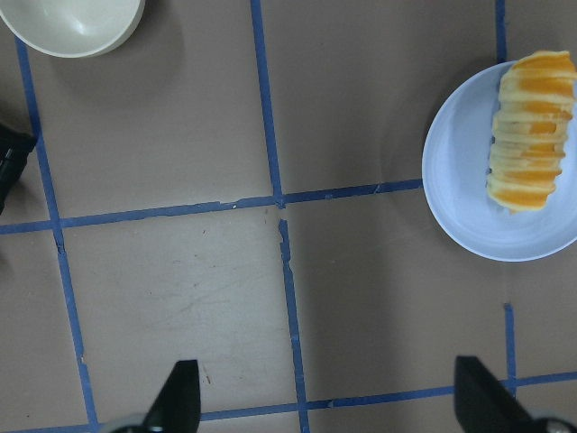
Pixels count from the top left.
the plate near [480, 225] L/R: right
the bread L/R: right
